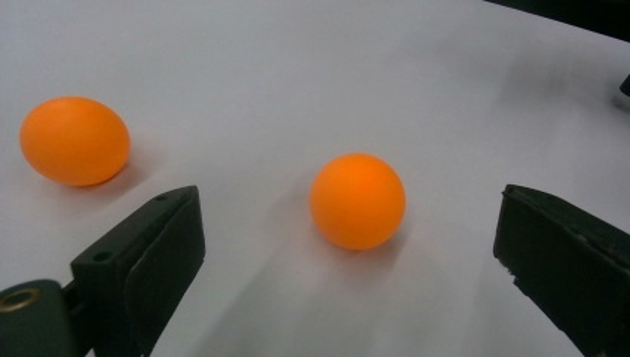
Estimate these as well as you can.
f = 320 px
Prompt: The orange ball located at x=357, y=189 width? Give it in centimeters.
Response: 3.7 cm.

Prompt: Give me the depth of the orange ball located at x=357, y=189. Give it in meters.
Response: 0.120 m.

